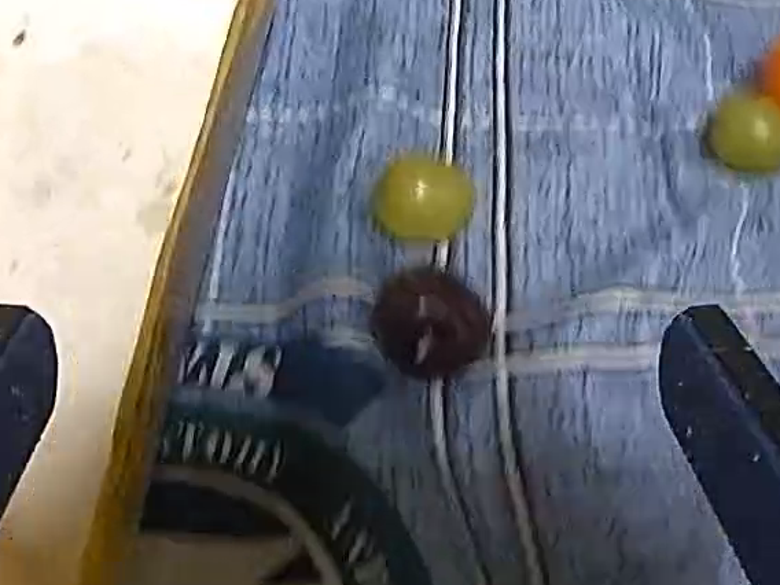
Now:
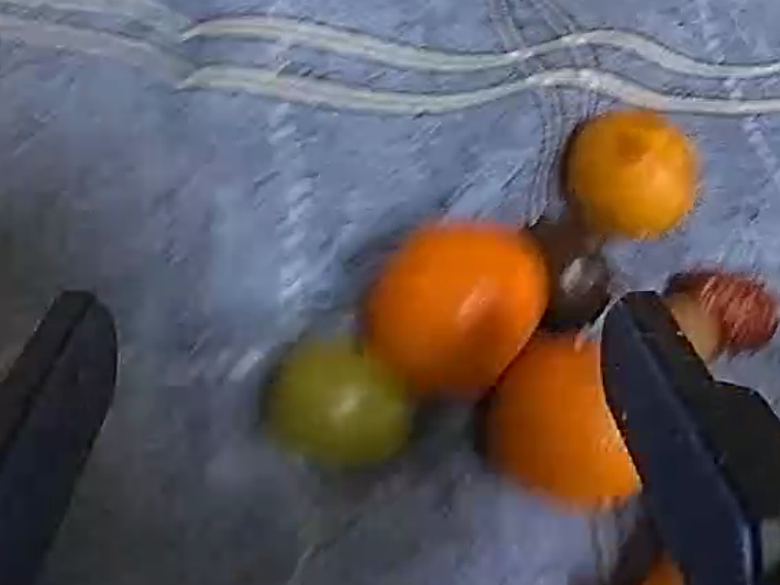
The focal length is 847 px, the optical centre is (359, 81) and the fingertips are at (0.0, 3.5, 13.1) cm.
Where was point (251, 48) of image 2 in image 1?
out of view
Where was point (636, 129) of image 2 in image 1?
out of view
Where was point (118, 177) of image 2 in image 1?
[599, 29]
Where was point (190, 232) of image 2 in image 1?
[648, 56]
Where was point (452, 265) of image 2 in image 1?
out of view
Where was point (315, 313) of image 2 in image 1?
[728, 99]
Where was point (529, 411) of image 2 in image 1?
out of view
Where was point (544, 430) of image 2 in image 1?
out of view
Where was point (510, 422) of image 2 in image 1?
out of view
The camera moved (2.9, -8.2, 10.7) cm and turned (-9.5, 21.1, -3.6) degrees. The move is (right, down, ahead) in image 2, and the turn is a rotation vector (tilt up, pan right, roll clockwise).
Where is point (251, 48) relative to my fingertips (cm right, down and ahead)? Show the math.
In image 1: out of view, so can't triangulate
Estimated depth ≈ 20.3 cm
Right of the camera = (x − centre x) × depth / focal length = (251 − 359) × 20.3 / 847 = -2.6 cm
Down from the camera = (y − centre y) × depth / focal length = (48 − 81) × 20.3 / 847 = -0.8 cm
Offset = (right, down, depth) − fingertips = (-2.6, -0.8, 20.3) − (0.0, 3.5, 13.1) = (-2.6, -4.3, 7.2) cm
Between the fingers? no
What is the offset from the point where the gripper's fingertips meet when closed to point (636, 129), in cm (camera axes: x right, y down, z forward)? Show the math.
In image 1: out of view, so can't triangulate
Estimated depth ≈ 19.8 cm
Right of the camera ≈ 6.7 cm
Down from the camera ≈ 1.2 cm
Offset = (right, down, depth) − fingertips = (6.7, 1.2, 19.8) − (0.0, 3.5, 13.1) = (6.7, -2.3, 6.7) cm
Between the fingers? no
